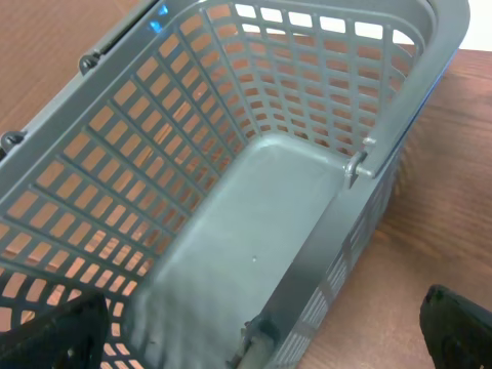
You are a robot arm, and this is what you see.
| fingers to the grey basket at 183,194 forward along the tool axis | 13 inches |
| the grey basket at 183,194 offset left or right of the gripper | left: 4 inches |
